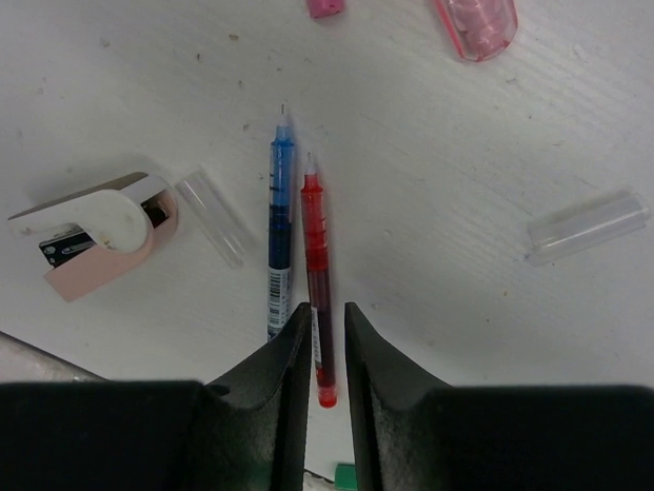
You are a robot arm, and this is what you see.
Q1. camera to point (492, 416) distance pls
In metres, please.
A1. I'd estimate 0.032 metres.

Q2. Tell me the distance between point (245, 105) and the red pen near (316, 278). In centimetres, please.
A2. About 7.5 centimetres.

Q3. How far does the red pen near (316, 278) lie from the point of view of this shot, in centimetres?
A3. Its depth is about 17.8 centimetres.

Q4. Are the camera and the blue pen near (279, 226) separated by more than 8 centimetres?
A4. Yes

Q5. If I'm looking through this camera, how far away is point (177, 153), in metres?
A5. That's 0.170 metres.

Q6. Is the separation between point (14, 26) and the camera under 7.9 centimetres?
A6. No

